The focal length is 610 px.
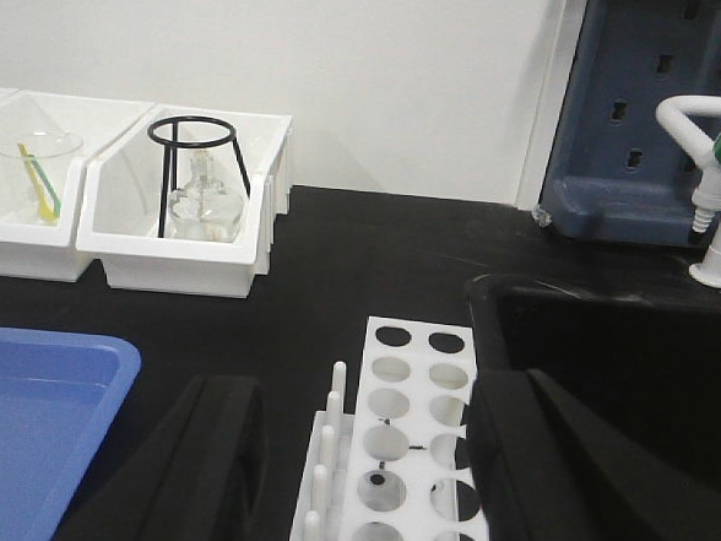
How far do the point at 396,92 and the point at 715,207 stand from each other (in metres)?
0.391

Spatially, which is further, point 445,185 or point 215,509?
point 445,185

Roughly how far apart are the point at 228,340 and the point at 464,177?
402mm

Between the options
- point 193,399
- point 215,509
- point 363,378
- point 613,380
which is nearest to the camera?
point 215,509

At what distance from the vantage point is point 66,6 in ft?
2.306

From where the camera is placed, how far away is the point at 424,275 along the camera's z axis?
630 mm

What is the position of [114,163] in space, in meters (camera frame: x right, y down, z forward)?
(-0.225, -0.098, 0.563)

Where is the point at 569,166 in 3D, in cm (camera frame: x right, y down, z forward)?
(25.2, -12.5, 73.3)

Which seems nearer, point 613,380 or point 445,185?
point 613,380

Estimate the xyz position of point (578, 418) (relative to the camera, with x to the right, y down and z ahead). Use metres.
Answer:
(0.034, 0.023, 0.095)

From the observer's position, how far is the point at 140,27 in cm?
71.0

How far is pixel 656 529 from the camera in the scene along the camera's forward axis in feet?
0.231

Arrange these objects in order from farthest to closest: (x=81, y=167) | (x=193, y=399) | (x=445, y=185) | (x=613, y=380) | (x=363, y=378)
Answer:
(x=445, y=185) → (x=613, y=380) → (x=81, y=167) → (x=363, y=378) → (x=193, y=399)

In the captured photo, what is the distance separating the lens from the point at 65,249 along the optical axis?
0.546 m

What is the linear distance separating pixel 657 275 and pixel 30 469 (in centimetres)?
60.4

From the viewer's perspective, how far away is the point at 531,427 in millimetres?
101

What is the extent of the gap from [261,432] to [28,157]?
1.790 ft

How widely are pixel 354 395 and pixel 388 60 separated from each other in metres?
0.420

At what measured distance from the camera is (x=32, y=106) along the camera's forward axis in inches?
27.25

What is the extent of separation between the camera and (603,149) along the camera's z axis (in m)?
0.722

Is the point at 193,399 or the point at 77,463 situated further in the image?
the point at 77,463

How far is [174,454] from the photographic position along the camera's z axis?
9.3 centimetres

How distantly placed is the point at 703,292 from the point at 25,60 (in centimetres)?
81.6
